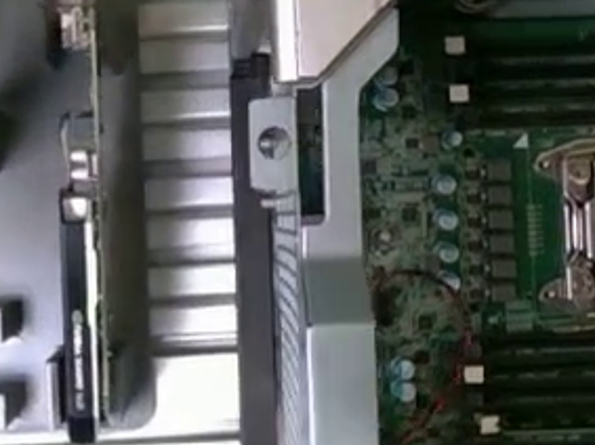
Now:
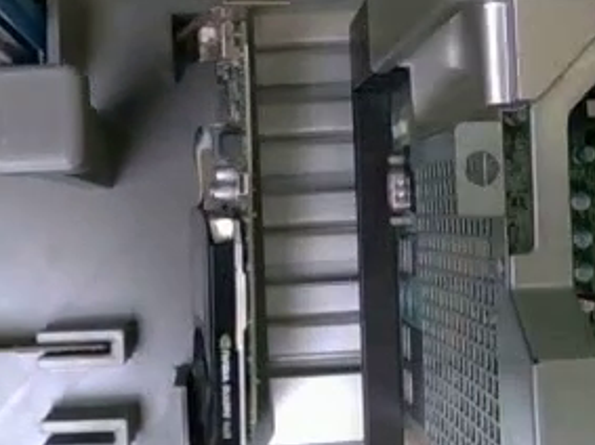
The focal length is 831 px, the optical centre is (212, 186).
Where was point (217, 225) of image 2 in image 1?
[71, 204]
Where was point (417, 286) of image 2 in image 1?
[277, 266]
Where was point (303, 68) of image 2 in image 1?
[187, 56]
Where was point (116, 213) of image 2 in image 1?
[2, 195]
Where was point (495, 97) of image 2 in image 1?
[283, 75]
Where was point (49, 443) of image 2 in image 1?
out of view
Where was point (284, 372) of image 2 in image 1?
[167, 352]
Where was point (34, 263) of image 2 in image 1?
out of view
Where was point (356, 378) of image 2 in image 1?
[233, 358]
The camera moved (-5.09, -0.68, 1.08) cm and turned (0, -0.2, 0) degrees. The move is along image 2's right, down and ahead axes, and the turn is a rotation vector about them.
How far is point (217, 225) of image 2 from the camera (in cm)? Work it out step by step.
In image 1: (71, 204)
Lens distortion: small
With the camera's turn undone = (71, 204) rotated by (0, 0.2, 0) degrees = (74, 204)
Disparity in x = 74 − 217 = -143 px
Pixels from centre = 74 − 212 = -138 px
Depth = (focal length × move right − pixels from centre × move ahead) / disparity = (831 × (-5.09) − (-138) × 1.08) / (-143) = (-4229.79 − (-149.04)) / (-143) = -4080.75 / (-143) = 28.5 cm
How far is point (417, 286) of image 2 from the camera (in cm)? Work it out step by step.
In image 1: (277, 266)
Lens distortion: small
With the camera's turn undone = (277, 266) rotated by (0, 0.2, 0) degrees = (280, 266)
Disparity in x = 280 − 417 = -137 px
Pixels from centre = 280 − 212 = 68 px
Depth = (focal length × move right − pixels from centre × move ahead) / disparity = (831 × (-5.09) − 68 × 1.08) / (-137) = (-4229.79 − 73.44) / (-137) = -4303.23 / (-137) = 31.4 cm
